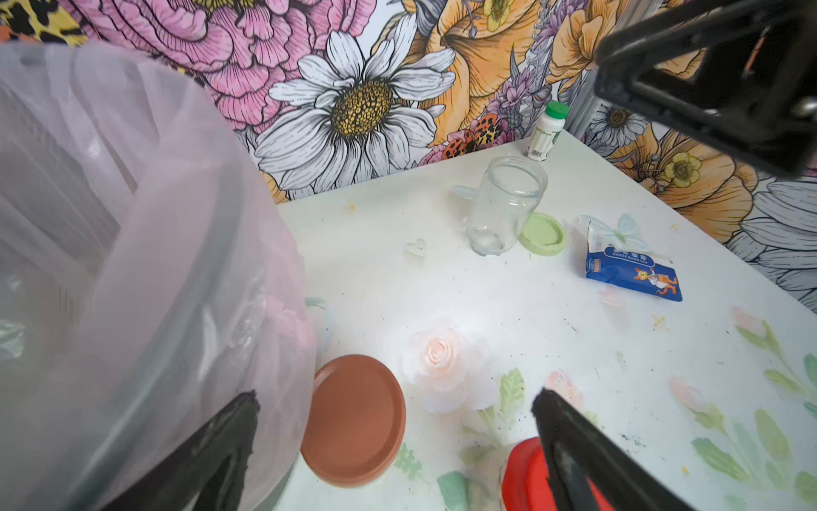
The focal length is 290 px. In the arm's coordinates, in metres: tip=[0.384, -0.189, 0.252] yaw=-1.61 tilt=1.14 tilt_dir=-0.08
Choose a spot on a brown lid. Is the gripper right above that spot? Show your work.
Brown lid: at (355, 426)
Where the gripper would land: (385, 451)
Error right in the image ≈ -0.022 m
Error up in the image ≈ 0.014 m
Image right, in the arm's axes = (cos(yaw), sin(yaw)) = (cos(-1.61), sin(-1.61)) = (-0.039, -0.999)
Image up, in the arm's axes = (-sin(yaw), cos(yaw)) = (0.999, -0.039)
Move = error right × image right + error up × image up = -0.022 × (-0.039, -0.999) + 0.014 × (0.999, -0.039) = (0.015, 0.021) m
Goal = tip + move = (0.384, -0.189) + (0.015, 0.021) = (0.399, -0.168) m
Distance to move = √(0.015² + 0.021²) = 0.026 m
Lined up (within 0.02 m)? 0.026 ≥ 0.02, so no
